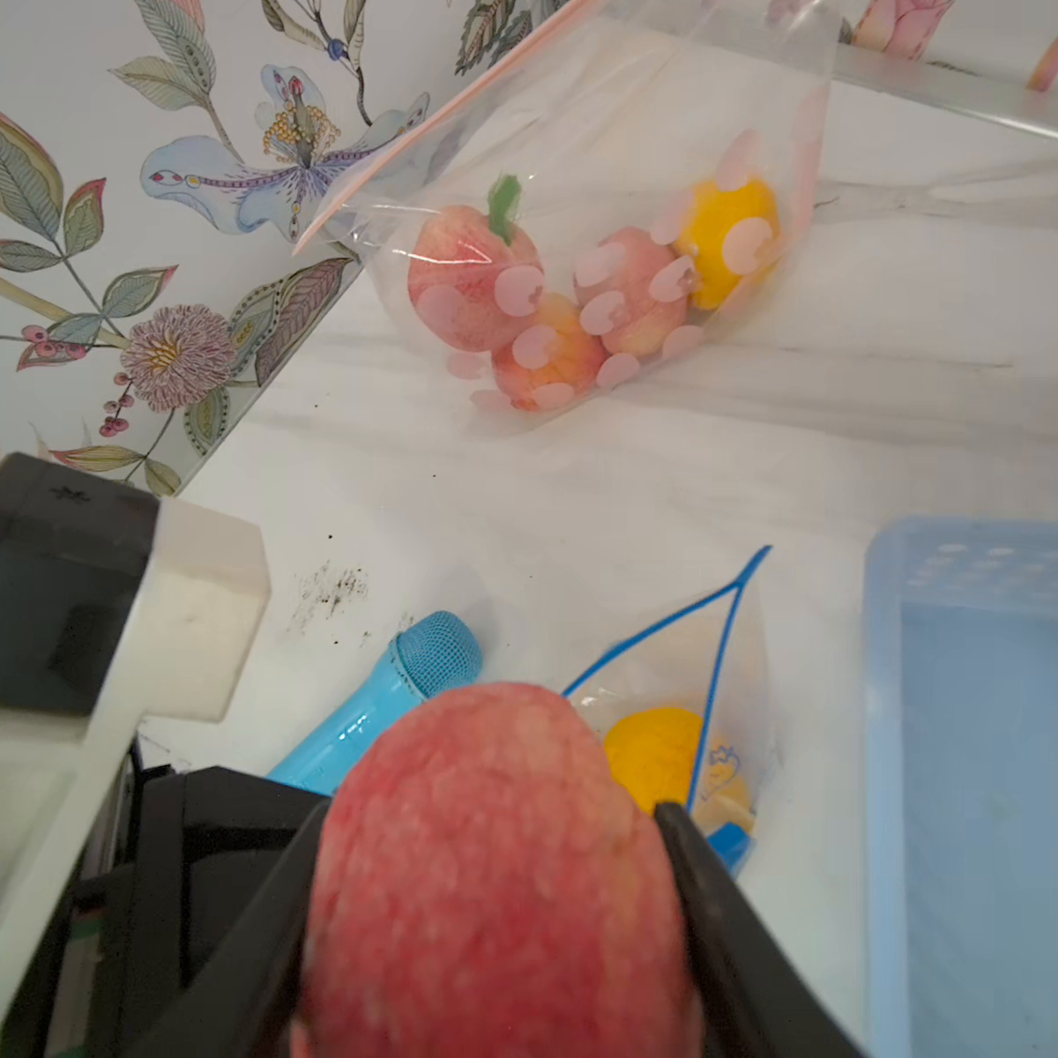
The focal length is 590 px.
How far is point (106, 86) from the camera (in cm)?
36.7
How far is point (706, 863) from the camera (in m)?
0.078
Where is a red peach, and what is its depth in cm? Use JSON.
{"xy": [475, 277], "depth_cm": 27.2}
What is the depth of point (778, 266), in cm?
35.3
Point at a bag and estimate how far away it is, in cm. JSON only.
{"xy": [622, 255], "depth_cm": 28.8}
